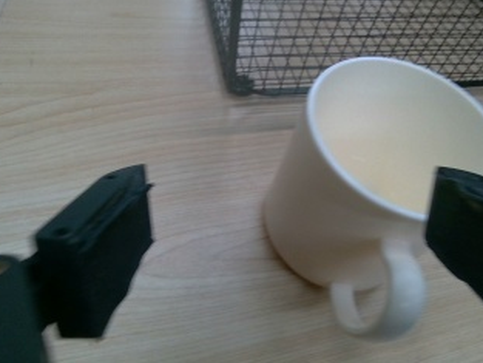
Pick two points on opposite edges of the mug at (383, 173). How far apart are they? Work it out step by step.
True span ≈ 12.0 cm
Edge pixels: (311, 281), (447, 78)
Span in pixels = √((447 − 311)² + (281 − 78)²) = 244 px
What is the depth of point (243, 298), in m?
0.177
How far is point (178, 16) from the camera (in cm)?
29.4
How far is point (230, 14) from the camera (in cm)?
19.7
